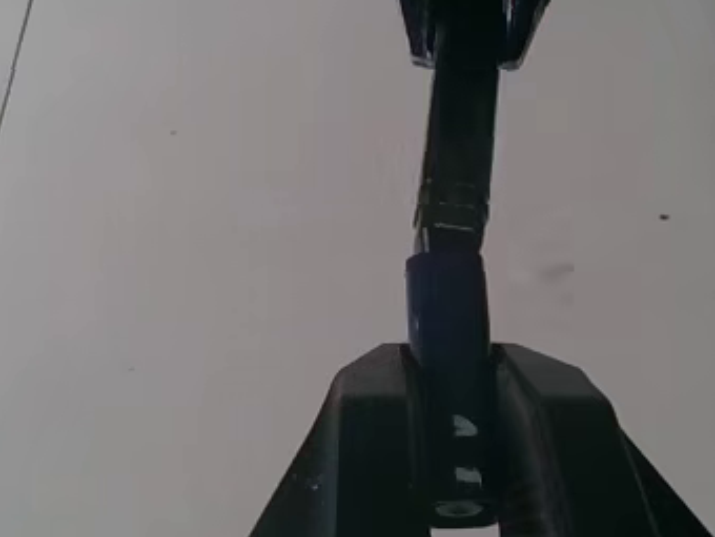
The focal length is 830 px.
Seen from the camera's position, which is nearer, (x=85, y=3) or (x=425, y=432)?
(x=425, y=432)

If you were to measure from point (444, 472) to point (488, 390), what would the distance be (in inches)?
0.42

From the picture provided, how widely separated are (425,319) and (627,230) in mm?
101

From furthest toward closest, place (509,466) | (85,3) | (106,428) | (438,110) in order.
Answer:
(85,3) > (106,428) > (438,110) > (509,466)

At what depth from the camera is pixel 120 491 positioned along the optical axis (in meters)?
0.193

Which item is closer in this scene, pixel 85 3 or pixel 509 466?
pixel 509 466

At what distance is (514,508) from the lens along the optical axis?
0.269ft

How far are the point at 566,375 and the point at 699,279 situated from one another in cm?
10.5

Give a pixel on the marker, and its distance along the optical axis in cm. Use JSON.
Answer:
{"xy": [461, 116], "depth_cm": 11.1}

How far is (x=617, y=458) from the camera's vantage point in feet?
0.237

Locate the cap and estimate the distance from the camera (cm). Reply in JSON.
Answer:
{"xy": [446, 316], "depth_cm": 10.0}

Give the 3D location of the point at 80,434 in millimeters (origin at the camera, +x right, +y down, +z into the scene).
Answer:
(-69, 42, 206)

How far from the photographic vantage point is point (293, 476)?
2.97 inches

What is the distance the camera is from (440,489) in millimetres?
90

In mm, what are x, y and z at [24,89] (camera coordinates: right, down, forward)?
(-115, -61, 290)

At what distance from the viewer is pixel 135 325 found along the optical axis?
218mm

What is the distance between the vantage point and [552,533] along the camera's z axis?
67 mm

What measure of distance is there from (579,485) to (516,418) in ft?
0.045

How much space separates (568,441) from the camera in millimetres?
73
